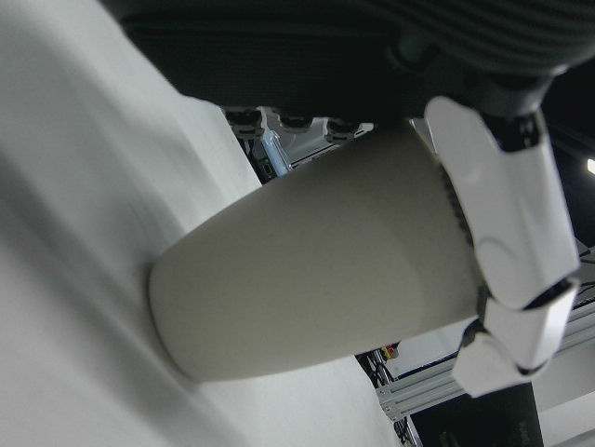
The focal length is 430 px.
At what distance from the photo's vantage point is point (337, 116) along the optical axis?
103 millimetres

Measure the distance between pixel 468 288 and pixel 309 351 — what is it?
51mm

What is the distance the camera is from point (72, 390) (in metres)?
0.103

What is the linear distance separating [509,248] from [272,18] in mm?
61

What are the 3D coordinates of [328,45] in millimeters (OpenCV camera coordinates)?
(6, -33, 81)

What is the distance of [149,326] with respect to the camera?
0.148 m

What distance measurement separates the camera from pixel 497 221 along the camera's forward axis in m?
0.081

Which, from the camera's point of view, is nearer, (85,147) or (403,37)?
(403,37)

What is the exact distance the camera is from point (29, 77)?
14.2 cm

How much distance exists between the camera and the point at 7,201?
109mm

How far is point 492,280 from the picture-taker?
3.53 inches

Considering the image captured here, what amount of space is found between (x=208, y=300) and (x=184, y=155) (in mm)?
157

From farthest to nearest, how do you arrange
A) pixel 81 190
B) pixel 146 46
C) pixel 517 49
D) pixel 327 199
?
pixel 81 190 > pixel 327 199 > pixel 146 46 > pixel 517 49

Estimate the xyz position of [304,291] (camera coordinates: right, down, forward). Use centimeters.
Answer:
(0.2, 2.0, 12.3)

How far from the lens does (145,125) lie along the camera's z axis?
22.7 centimetres

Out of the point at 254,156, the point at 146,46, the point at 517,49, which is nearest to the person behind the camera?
the point at 517,49

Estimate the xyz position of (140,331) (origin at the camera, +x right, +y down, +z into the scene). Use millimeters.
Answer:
(-52, 36, 142)

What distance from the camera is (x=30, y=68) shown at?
0.144 m

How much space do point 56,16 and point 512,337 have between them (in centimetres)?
20.5

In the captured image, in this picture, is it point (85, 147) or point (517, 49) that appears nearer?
point (517, 49)

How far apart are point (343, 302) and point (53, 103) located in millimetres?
121

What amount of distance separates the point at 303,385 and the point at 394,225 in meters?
0.231

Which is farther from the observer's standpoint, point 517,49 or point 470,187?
point 470,187
